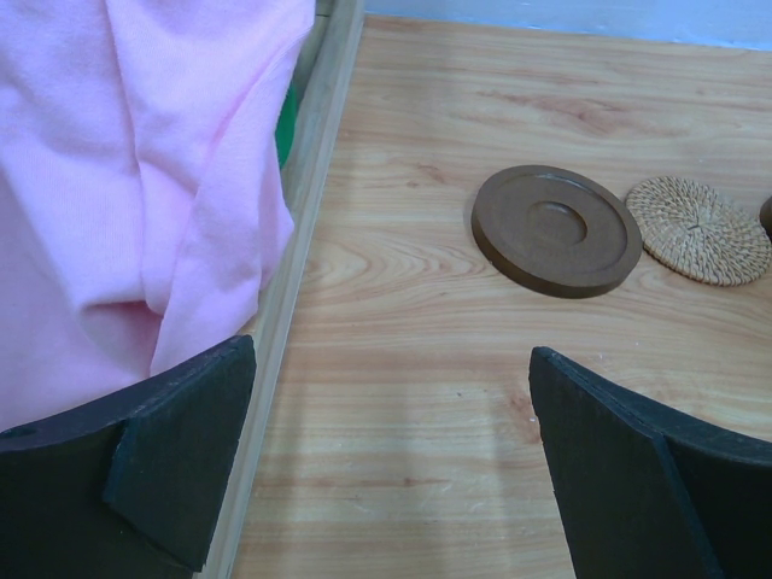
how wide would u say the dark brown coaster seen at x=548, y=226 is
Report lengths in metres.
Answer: 0.106 m
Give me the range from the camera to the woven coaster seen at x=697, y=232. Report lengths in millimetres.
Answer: 318 mm
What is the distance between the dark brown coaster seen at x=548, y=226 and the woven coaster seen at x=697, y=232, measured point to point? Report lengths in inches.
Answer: 4.2 in
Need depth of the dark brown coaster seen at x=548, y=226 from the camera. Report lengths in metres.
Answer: 0.306 m
